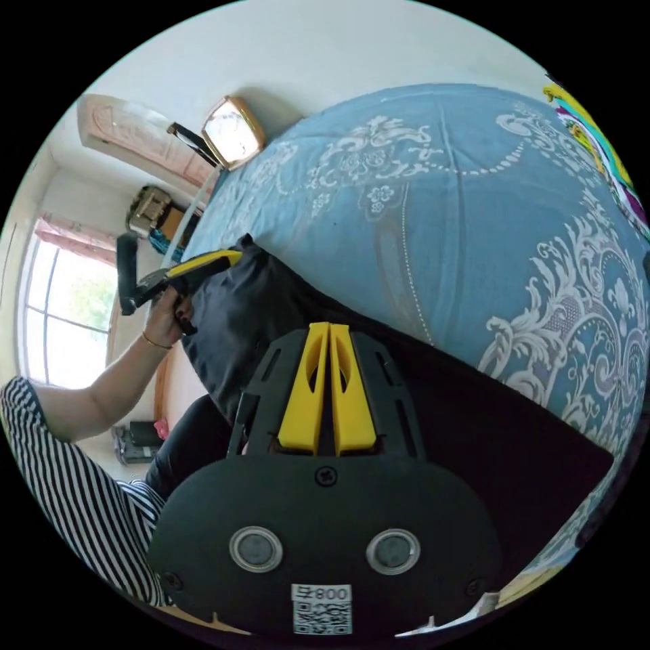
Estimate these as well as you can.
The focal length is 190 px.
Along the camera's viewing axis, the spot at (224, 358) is 31 cm out.
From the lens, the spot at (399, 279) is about 20 cm away.
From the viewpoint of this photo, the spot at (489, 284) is 14 cm away.
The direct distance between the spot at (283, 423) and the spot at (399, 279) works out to 19 cm.
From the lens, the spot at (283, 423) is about 6 cm away.
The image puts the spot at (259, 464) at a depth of 5 cm.
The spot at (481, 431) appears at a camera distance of 11 cm.
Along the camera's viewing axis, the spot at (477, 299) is 15 cm out.
